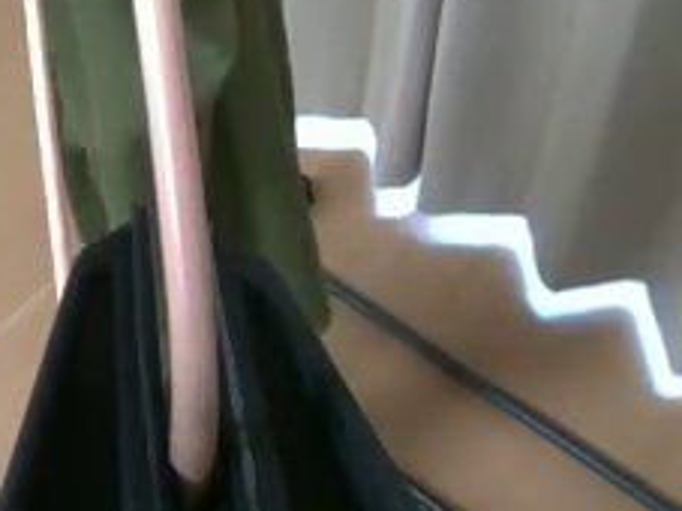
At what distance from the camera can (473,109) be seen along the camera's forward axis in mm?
1155

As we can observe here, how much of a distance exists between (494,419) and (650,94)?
39.1 centimetres

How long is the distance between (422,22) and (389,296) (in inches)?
13.13

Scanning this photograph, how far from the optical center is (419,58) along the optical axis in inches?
45.42

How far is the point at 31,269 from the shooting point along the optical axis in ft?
4.207

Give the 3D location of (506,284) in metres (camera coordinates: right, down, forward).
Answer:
(0.191, 0.037, 1.268)

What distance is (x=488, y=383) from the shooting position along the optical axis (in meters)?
1.191

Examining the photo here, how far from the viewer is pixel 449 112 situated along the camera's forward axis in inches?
45.77

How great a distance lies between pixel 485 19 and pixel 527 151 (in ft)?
0.666

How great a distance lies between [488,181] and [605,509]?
0.394 m

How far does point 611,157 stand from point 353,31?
318 mm

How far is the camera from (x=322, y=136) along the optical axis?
1364mm

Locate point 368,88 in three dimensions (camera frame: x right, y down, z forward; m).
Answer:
(0.029, -0.203, 1.267)

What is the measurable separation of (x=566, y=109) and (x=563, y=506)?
0.415 meters

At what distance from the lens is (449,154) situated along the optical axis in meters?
1.222

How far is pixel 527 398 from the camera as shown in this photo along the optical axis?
118.7 centimetres

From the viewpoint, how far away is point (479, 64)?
1.095m

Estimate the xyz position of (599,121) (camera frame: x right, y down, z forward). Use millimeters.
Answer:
(237, -125, 1031)
